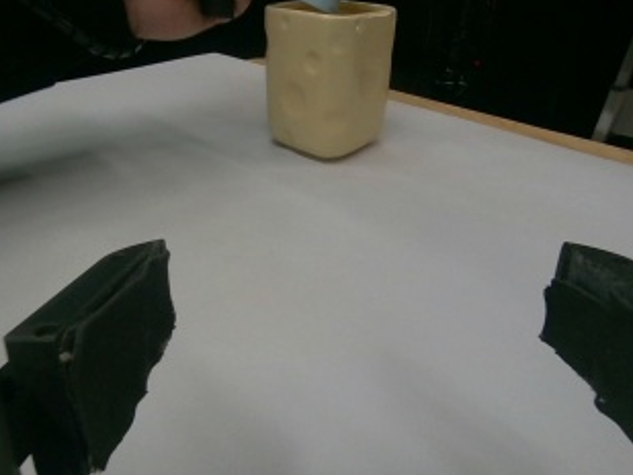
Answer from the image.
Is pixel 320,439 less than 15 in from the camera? Yes.
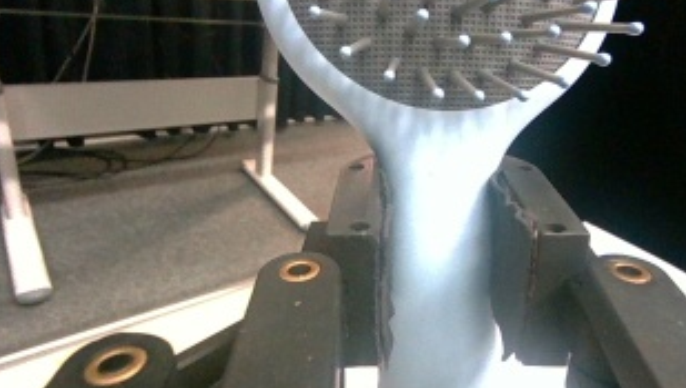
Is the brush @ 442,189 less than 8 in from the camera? Yes.
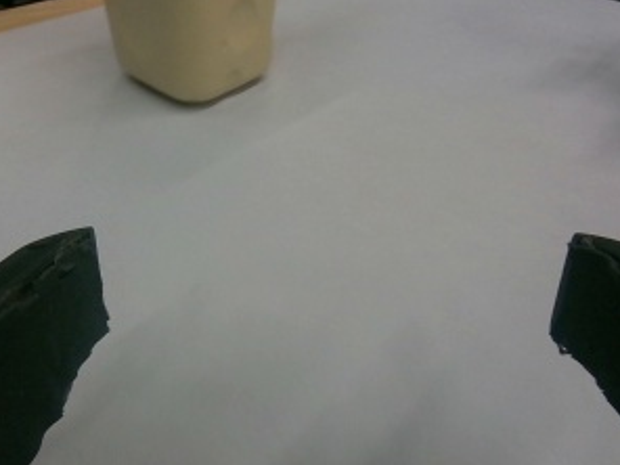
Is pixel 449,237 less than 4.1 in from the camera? No.
